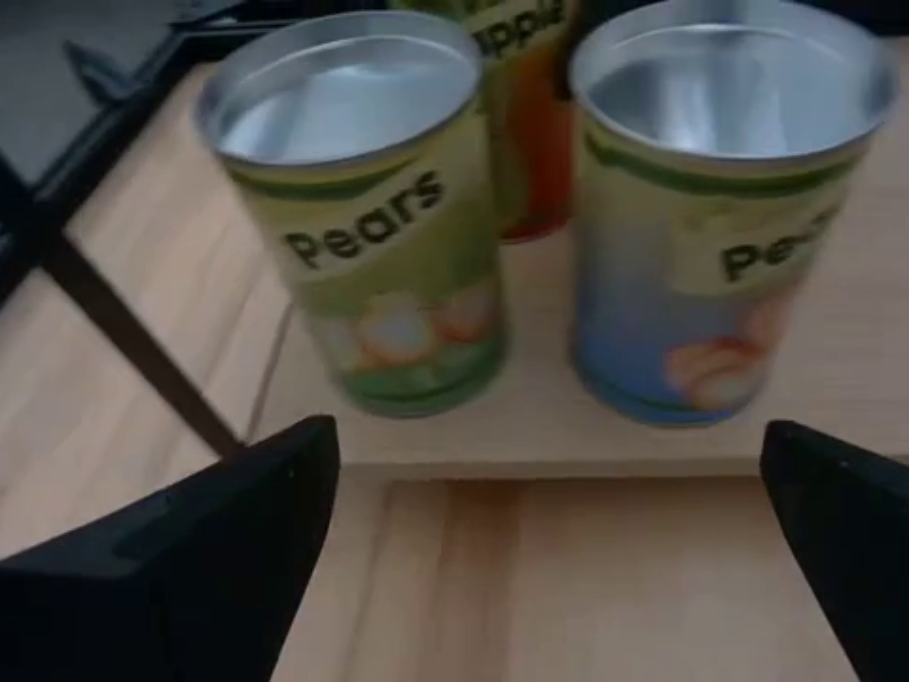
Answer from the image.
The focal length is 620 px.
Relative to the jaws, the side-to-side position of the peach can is 32 mm right.
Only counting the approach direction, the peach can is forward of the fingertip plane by 28 mm.
